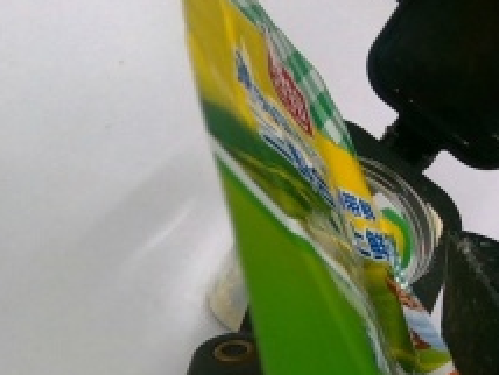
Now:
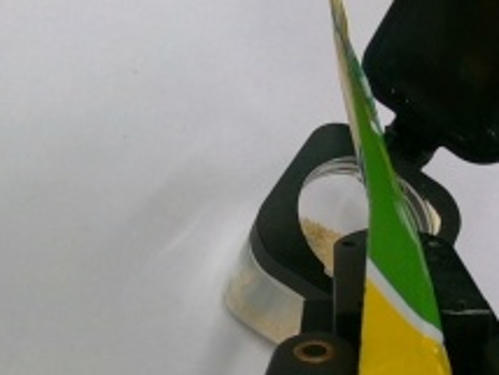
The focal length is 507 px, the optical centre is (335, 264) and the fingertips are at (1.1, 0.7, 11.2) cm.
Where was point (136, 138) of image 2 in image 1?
[120, 129]
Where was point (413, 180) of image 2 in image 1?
[415, 182]
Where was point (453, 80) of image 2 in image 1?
[460, 81]
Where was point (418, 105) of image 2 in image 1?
[422, 106]
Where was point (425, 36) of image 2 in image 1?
[435, 33]
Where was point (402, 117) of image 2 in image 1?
[404, 117]
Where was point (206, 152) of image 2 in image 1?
[193, 147]
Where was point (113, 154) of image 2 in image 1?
[94, 144]
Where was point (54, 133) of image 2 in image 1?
[31, 119]
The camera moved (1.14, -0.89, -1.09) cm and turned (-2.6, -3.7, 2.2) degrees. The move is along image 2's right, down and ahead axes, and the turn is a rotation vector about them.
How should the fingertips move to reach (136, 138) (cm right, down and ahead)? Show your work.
Same point in image 1: (120, 129)
Lens distortion: small
With the camera's turn undone = (120, 129) rotated by (2.6, 3.7, -2.2) degrees = (150, 115)
Disparity in y = 115 − 138 = -23 px
Pixels from centre = 115 − 264 = -149 px
Depth = (focal length × move down − pixels from centre × move ahead) / disparity = (507 × (-0.89) − (-149) × (-1.09)) / (-23) = (-451.23 − 162.41) / (-23) = -613.64 / (-23) = 26.7 cm
Right of the camera = (x − centre x) × depth / focal length = (136 − 335) × 26.7 / 507 = -10.5 cm
Down from the camera = (y − centre y) × depth / focal length = (138 − 264) × 26.7 / 507 = -6.6 cm
From the fingertips = (right, down, depth) − fingertips = (-10.5, -6.6, 26.7) − (1.1, 0.7, 11.2) = (-11.6, -7.3, 15.5) cm
Between the fingers? no
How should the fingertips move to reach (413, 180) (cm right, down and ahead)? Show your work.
Same point in image 1: (415, 182)
Lens distortion: small
With the camera's turn undone = (415, 182) rotated by (2.6, 3.7, -2.2) degrees = (446, 153)
Disparity in x = 446 − 413 = 33 px
Pixels from centre = 446 − 335 = 111 px
Depth = (focal length × move right − pixels from centre × move ahead) / disparity = (507 × 1.14 − 111 × (-1.09)) / 33 = (577.98 − (-120.99)) / 33 = 698.97 / 33 = 21.2 cm
Right of the camera = (x − centre x) × depth / focal length = (413 − 335) × 21.2 / 507 = 3.3 cm
Down from the camera = (y − centre y) × depth / focal length = (180 − 264) × 21.2 / 507 = -3.5 cm
From the fingertips = (right, down, depth) − fingertips = (3.3, -3.5, 21.2) − (1.1, 0.7, 11.2) = (2.2, -4.2, 10.0) cm
Between the fingers? no
